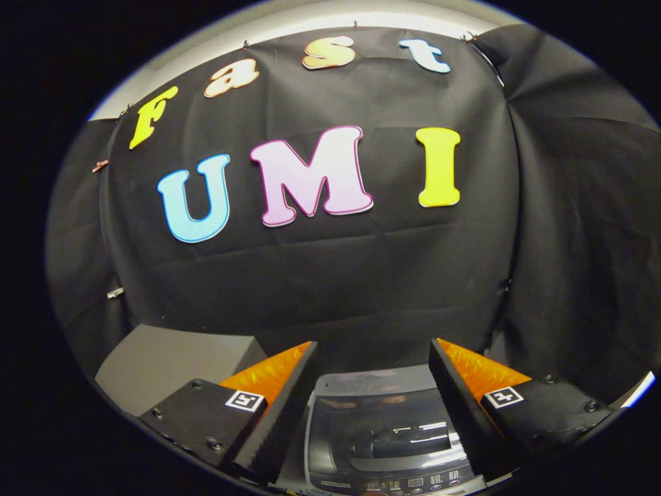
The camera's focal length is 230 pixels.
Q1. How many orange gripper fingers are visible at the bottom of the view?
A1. Two

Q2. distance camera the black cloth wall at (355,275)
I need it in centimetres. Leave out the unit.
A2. 78

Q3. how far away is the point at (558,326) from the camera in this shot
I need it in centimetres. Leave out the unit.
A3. 48

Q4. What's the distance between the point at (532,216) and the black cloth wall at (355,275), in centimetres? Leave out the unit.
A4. 76

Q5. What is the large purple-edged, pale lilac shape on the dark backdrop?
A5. It is a cut-out letter M.

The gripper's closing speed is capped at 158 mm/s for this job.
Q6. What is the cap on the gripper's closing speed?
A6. 158 mm/s

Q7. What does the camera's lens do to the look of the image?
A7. It gives a wide fisheye view with curved lines and dark corners.

